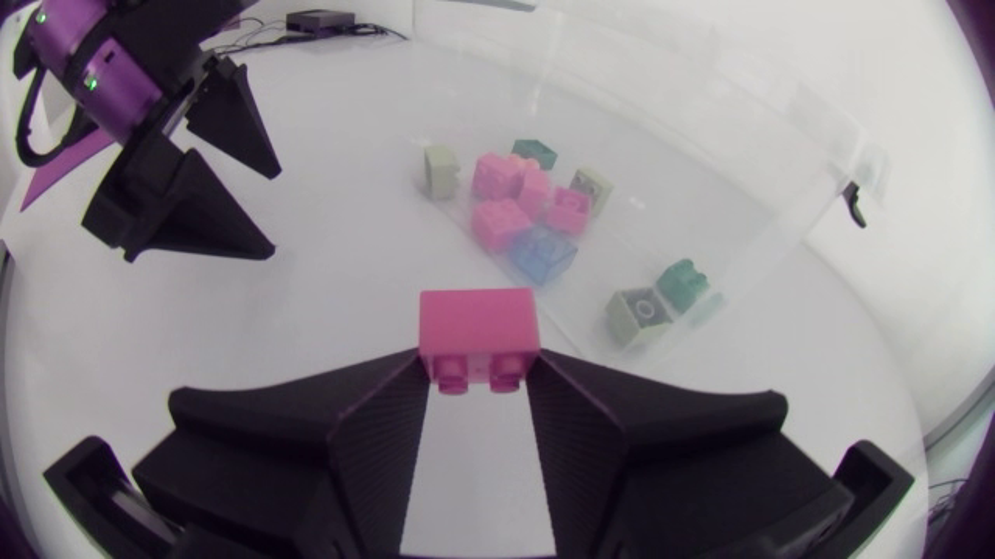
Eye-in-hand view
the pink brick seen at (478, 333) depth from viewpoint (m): 0.09
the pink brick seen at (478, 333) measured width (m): 0.03
